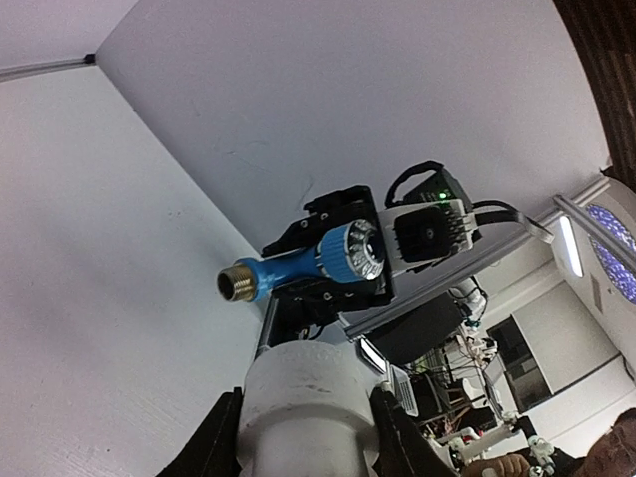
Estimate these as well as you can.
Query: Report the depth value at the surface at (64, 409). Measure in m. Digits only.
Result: 0.278
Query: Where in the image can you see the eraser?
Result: Not in view
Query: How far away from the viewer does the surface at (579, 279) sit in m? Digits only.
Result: 3.687
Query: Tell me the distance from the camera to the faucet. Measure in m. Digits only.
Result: 0.221
